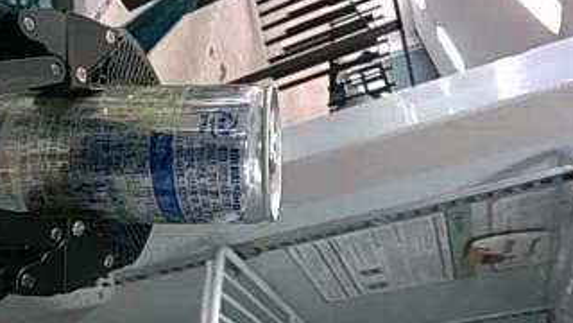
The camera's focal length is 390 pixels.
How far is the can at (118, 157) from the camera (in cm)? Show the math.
True size ≈ 4.9 cm
Edge pixels: (118, 86), (119, 221)
Size in pixels = √((119 - 118)² + (221 - 86)²) = 135 px
Distance from the camera = focal length · true size / size in pixels = 390 · 4.9 / 135 = 14.2 cm
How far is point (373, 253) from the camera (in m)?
0.37
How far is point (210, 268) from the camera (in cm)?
30.7
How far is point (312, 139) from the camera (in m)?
0.28
